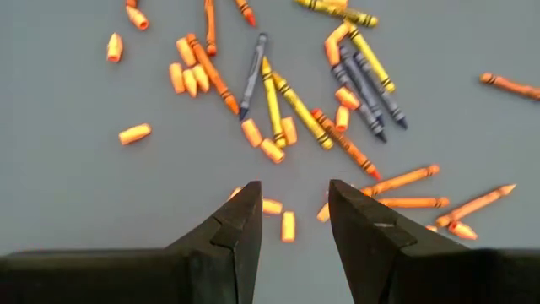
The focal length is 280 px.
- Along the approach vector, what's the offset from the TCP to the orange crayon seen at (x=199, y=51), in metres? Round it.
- Around 0.18 m forward.
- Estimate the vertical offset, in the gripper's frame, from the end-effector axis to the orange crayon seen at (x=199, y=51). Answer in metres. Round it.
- The gripper should go 0.05 m up.
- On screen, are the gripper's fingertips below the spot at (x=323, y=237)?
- No.
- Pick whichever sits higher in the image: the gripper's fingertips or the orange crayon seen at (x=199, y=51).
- In the image, the orange crayon seen at (x=199, y=51) appears higher than the gripper's fingertips.
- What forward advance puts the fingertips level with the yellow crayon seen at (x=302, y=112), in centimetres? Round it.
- I'd say 16 cm.
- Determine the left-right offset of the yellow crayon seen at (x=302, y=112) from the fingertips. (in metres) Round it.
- Looks like 0.02 m to the right.
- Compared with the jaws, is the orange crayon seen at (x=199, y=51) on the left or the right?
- Left, as far as I can tell.
